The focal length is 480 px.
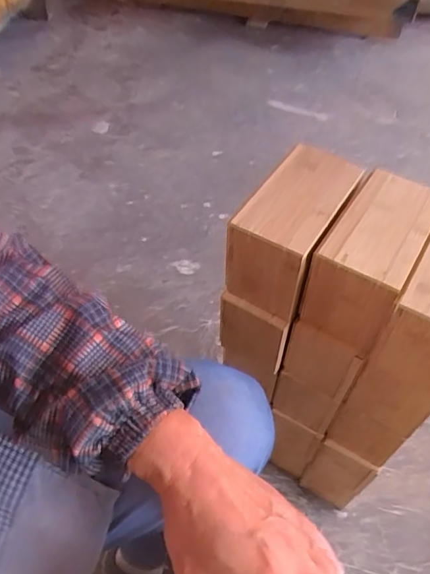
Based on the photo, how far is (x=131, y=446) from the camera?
0.306 meters

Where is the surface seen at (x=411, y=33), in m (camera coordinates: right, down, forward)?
(0.684, -0.876, 1.663)

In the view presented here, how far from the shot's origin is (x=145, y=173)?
1254 mm

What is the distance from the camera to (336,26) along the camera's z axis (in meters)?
1.619

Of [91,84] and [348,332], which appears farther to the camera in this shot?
[91,84]

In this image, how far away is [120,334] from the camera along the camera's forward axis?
0.336m

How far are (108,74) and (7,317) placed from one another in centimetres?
139.7

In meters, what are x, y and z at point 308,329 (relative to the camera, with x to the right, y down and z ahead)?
(0.098, 0.045, 0.497)

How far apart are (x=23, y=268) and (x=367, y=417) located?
0.406 m

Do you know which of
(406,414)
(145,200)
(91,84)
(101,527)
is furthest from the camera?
(91,84)

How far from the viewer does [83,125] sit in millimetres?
1402

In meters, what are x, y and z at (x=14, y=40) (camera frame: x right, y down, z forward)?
(-0.661, -0.809, 1.609)

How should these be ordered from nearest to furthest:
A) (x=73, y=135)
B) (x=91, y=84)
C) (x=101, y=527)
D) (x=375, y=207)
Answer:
(x=101, y=527), (x=375, y=207), (x=73, y=135), (x=91, y=84)

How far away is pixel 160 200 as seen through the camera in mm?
1195

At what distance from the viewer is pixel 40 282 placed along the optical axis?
340mm

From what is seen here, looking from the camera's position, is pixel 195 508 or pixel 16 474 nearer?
pixel 195 508

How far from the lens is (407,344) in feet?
1.366

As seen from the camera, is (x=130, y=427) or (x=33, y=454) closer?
(x=130, y=427)

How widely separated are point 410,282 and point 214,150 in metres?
1.009

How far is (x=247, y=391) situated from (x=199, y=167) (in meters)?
0.991

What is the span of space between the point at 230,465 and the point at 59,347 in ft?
0.466

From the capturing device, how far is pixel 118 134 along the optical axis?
1376 mm

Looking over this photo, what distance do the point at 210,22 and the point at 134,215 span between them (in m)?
0.912
